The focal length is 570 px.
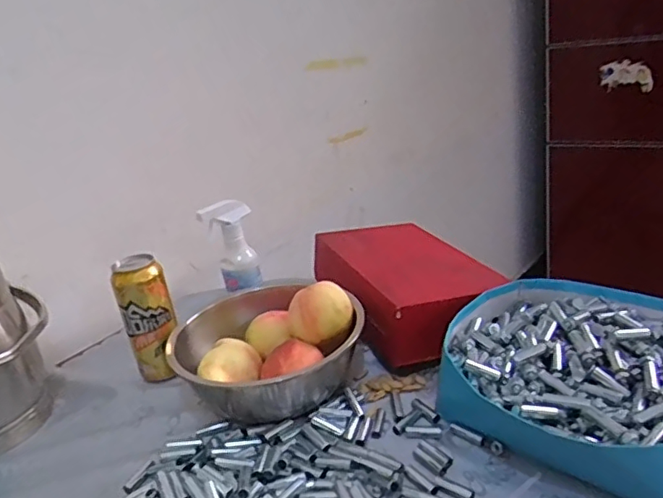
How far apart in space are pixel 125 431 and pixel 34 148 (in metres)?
0.439

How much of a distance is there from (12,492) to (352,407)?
377 mm

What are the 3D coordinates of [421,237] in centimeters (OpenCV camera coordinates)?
(14.8, -1.9, 93.2)

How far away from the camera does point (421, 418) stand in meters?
0.638

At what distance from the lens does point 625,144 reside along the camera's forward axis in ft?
6.456

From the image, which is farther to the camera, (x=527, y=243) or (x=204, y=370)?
(x=527, y=243)

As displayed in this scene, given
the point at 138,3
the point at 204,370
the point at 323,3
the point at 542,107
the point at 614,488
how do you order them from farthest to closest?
1. the point at 542,107
2. the point at 323,3
3. the point at 138,3
4. the point at 204,370
5. the point at 614,488

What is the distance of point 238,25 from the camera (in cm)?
112.5

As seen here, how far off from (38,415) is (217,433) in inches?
10.28

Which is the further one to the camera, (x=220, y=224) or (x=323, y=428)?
(x=220, y=224)

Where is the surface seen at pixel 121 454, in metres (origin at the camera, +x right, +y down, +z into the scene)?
(-0.240, 0.235, 0.663)

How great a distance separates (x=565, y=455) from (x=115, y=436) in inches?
20.06

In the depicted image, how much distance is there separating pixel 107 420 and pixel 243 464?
240mm

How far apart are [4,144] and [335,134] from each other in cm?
70.3

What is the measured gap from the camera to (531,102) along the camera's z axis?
2061 millimetres

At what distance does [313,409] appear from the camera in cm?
65.6

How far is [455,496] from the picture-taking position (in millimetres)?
529

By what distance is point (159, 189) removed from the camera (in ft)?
3.409

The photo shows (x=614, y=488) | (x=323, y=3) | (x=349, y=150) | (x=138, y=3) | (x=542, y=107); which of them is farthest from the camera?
(x=542, y=107)

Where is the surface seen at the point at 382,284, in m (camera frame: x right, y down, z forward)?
(0.066, 0.046, 0.731)

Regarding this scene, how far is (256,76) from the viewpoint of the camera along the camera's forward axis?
3.857ft

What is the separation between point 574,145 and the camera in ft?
6.997

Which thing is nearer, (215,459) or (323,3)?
(215,459)
